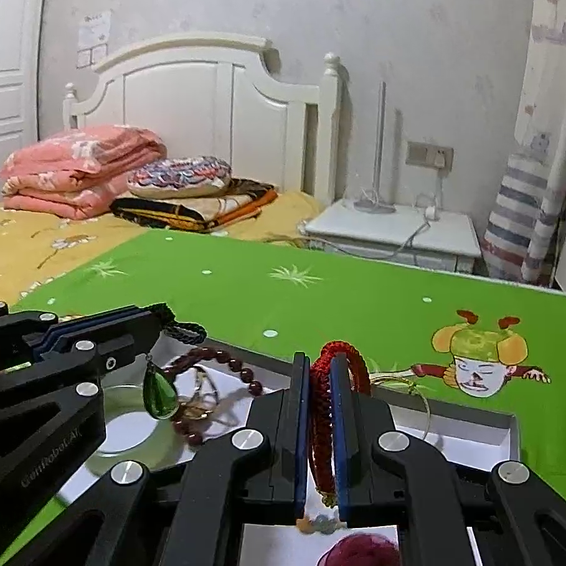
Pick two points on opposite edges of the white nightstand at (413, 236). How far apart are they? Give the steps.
Actual size ≈ 53.3 cm
Endpoints: (306, 224), (478, 244)
Apparent size = √((478 − 306)² + (244 − 224)²) = 173 px
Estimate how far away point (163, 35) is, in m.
1.38
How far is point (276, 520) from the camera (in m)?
0.07
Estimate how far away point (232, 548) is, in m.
0.05
